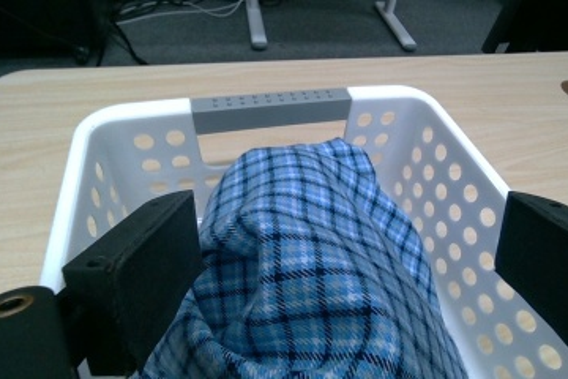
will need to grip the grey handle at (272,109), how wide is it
I'd put it at 1.5 centimetres.

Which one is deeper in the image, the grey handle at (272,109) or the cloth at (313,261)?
Farther: the grey handle

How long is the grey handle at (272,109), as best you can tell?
I make the grey handle at (272,109) about 7.9 centimetres.

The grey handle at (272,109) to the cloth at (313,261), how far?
roughly 10.0 centimetres

